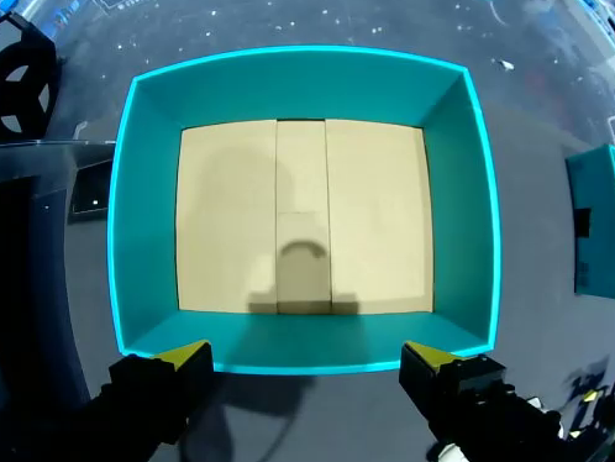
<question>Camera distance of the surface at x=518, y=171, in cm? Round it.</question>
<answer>About 34 centimetres.</answer>
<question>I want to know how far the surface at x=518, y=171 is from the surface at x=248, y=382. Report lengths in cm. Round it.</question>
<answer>Approximately 56 centimetres.</answer>
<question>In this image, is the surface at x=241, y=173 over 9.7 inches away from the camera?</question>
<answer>Yes</answer>
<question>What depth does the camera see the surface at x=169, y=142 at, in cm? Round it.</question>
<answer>It's roughly 31 centimetres from the lens.</answer>
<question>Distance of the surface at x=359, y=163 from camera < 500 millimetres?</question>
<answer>Yes</answer>
